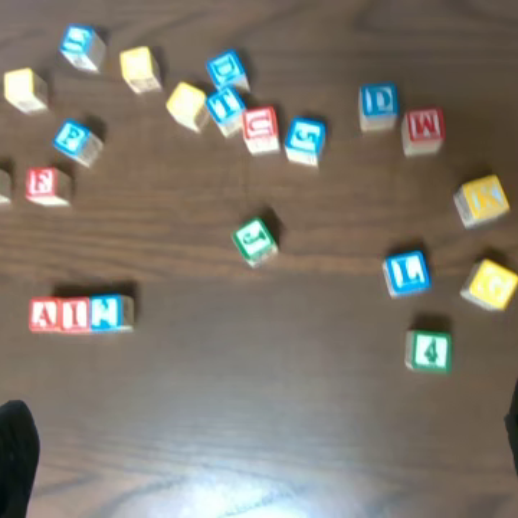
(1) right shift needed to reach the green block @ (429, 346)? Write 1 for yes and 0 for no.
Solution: 1
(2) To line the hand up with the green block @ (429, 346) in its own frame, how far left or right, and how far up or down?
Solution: right: 5.4 inches; down: 5.9 inches
